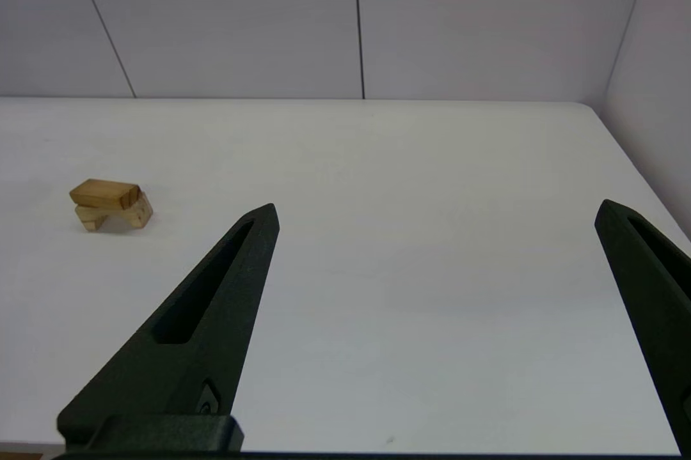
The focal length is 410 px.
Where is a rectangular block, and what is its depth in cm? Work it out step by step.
Position in the image: (99, 193)
Edge pixels: (72, 190), (136, 198)
Span in pixels = sqrt((136 - 72)^2 + (198 - 190)^2) = 64 px
Actual span: about 6.2 cm
Distance from the camera = focal length * actual span / span in pixels = 410 * 6.2 / 64 = 39.7 cm
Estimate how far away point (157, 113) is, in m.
0.653
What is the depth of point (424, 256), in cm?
40.0
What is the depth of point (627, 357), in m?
0.315
